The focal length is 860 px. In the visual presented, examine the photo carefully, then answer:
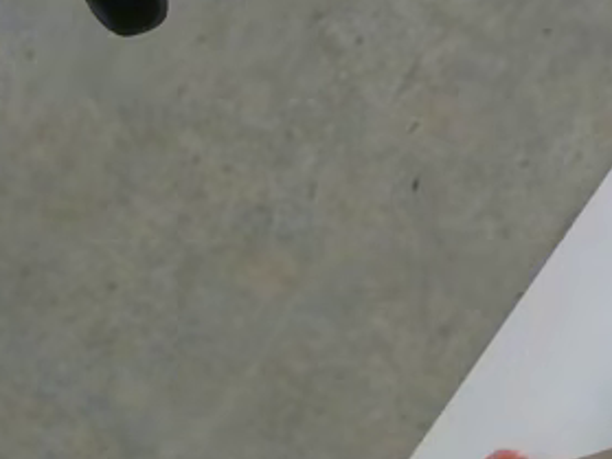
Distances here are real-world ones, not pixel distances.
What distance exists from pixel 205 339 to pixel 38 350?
100mm

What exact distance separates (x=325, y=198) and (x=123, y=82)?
0.462 feet

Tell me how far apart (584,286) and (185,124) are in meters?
0.262

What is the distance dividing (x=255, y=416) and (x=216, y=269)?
99 millimetres

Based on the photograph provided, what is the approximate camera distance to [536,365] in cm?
45.5

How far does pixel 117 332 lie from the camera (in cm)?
56.7

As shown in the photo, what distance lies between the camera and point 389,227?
0.556 meters

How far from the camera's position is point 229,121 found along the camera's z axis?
1.807 ft

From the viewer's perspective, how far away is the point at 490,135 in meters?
0.548

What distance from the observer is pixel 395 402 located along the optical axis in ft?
1.865

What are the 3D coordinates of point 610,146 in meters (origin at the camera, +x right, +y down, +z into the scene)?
(0.201, -0.055, 0.546)

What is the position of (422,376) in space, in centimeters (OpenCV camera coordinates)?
(7.7, 9.7, 56.6)

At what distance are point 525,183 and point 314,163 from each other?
0.450 ft

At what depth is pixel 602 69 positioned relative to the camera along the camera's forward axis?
541mm

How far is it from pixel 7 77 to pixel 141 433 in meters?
0.233

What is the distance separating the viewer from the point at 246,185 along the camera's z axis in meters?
0.555

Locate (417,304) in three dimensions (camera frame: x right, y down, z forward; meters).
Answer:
(0.074, 0.049, 0.561)

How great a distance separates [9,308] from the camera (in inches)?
22.32
